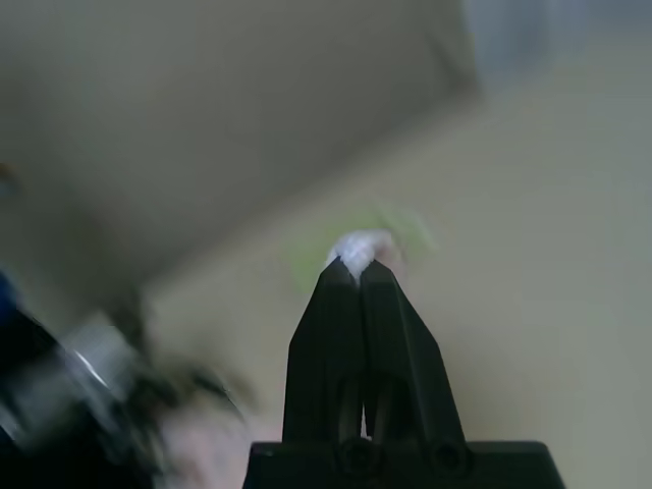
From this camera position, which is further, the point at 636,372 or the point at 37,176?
the point at 37,176

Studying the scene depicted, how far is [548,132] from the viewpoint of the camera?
518 millimetres

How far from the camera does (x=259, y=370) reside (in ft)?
1.415

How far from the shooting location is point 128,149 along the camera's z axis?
0.692 metres

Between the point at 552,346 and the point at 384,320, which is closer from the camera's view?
the point at 384,320

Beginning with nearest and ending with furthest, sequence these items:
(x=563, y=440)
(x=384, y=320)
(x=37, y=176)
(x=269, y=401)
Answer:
(x=384, y=320) → (x=563, y=440) → (x=269, y=401) → (x=37, y=176)

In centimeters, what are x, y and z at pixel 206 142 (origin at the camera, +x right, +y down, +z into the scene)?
(-20.5, -18.3, 71.9)

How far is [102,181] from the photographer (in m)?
0.703

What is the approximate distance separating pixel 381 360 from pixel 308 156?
71.7cm

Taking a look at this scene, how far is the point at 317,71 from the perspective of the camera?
2.344 ft

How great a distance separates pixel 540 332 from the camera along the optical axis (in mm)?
329

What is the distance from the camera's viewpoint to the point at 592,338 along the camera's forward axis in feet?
1.009

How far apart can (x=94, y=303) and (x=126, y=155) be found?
0.308 meters

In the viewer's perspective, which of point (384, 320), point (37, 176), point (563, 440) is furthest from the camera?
point (37, 176)

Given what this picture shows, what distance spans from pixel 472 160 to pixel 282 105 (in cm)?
35.6

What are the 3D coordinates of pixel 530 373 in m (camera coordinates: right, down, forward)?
(0.162, 0.100, 0.308)

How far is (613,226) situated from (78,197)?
2.556 ft

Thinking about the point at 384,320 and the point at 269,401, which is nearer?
the point at 384,320

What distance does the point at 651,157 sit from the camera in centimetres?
41.5

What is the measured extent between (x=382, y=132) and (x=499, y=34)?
26.7 centimetres

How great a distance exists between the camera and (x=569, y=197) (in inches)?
16.64

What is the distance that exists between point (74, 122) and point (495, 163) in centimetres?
65.5

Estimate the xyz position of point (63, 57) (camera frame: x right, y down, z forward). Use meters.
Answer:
(-0.400, -0.291, 0.617)
